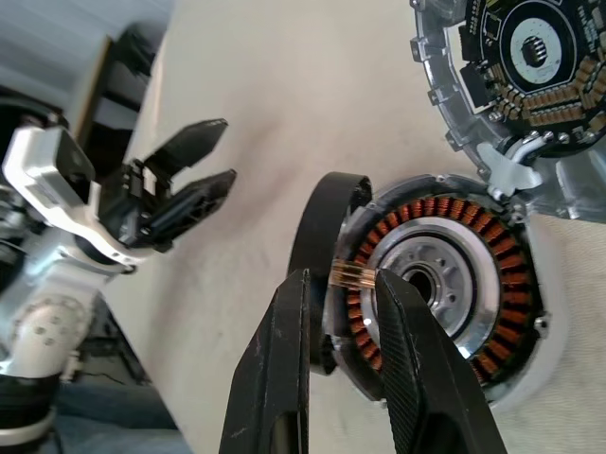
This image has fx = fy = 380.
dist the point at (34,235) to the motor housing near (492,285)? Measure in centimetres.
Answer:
I get 29.5 cm.
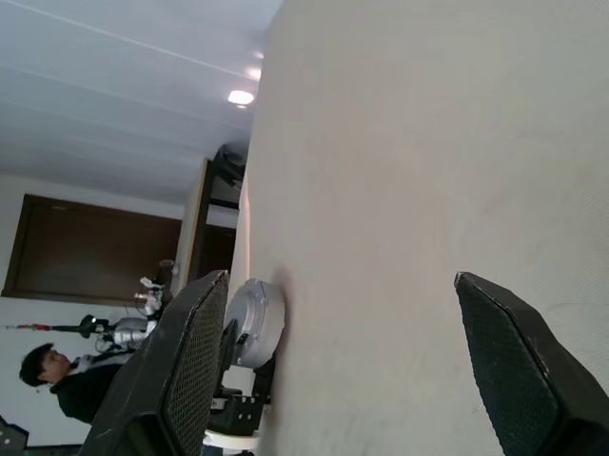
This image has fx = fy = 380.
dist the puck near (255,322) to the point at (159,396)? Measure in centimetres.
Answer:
I get 36.3 cm.
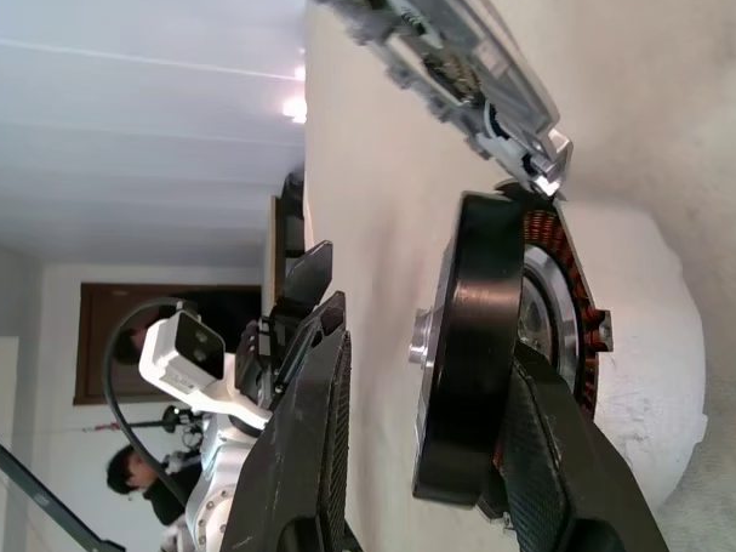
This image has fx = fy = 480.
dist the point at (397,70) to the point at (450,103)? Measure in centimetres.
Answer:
I get 1.6 cm.
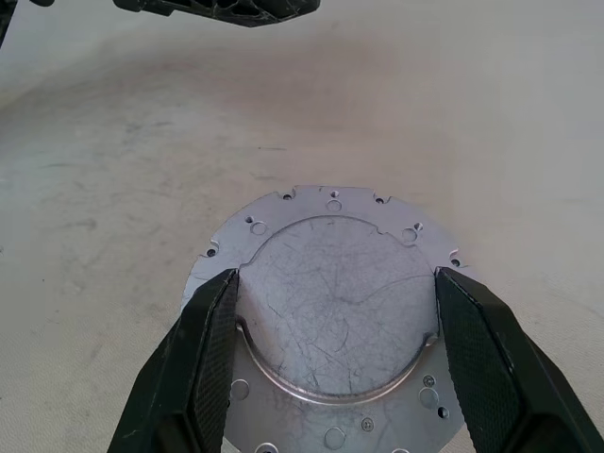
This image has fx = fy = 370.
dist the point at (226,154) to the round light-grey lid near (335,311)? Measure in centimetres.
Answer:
I get 13.2 cm.
